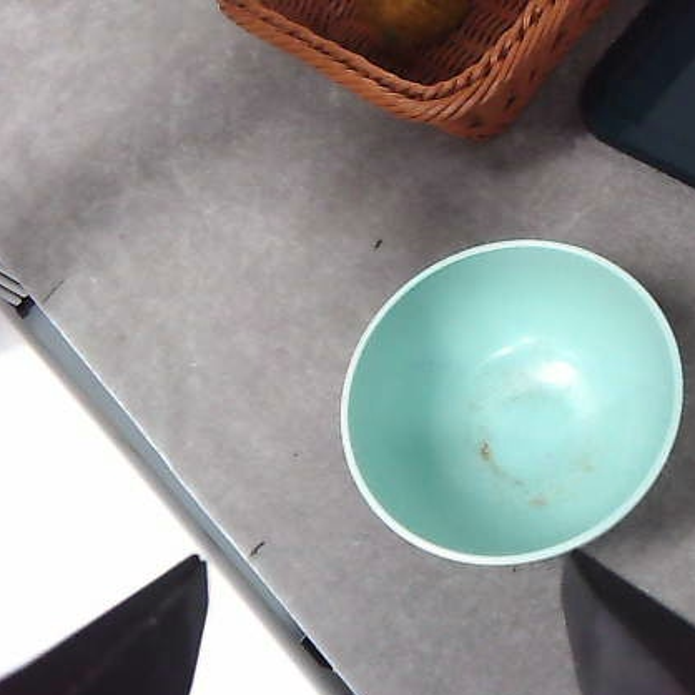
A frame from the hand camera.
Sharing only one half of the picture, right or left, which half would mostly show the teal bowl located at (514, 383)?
right
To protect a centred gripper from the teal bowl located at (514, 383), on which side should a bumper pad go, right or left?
right
